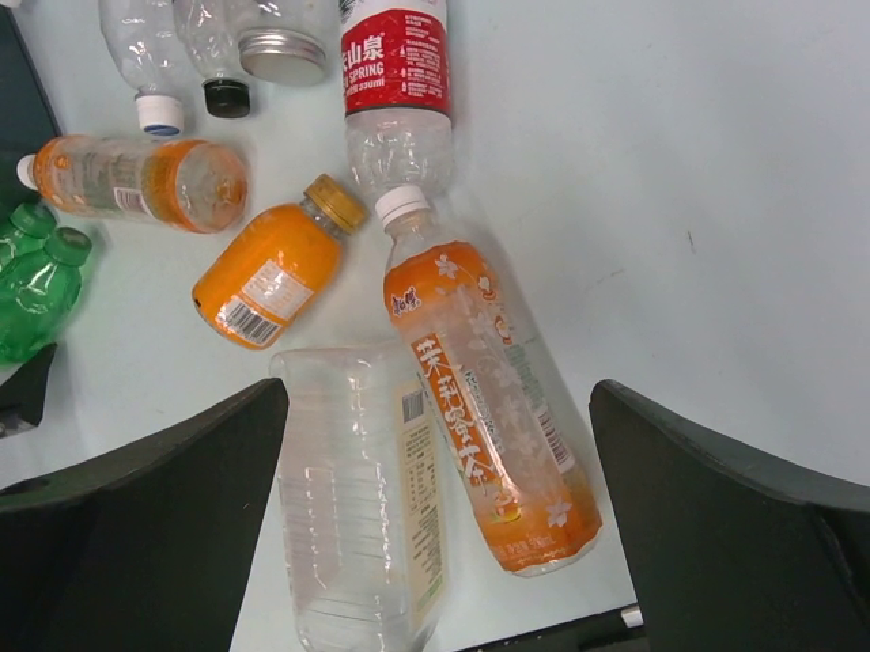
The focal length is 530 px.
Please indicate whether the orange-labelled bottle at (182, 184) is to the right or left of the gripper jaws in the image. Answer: left
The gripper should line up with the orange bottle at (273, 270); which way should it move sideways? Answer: left
